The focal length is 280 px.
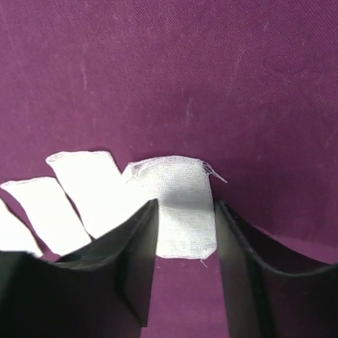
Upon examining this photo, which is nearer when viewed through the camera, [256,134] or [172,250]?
[256,134]

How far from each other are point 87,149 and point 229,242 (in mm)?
101

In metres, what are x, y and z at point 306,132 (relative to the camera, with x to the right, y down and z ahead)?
(0.057, -0.015, 0.112)

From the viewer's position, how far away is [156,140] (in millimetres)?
142

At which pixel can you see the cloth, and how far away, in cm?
[275, 106], 11.2 cm

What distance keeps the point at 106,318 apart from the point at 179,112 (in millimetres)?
92

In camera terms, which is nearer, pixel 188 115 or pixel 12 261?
pixel 12 261

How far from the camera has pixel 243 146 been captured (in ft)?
0.412

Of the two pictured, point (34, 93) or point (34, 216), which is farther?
point (34, 216)

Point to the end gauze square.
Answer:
(179, 186)

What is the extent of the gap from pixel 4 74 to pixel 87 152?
0.199 ft

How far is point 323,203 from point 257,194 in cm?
3.0

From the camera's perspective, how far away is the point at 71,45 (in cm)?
13.4

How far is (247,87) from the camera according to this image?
0.371 feet

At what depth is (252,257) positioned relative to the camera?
7.3 centimetres

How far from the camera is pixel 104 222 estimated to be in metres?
0.185

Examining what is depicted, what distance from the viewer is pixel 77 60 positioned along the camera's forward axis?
137 mm

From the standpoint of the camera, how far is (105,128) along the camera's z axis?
0.492ft

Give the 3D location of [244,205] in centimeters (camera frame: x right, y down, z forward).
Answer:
(3.8, 1.9, 13.9)
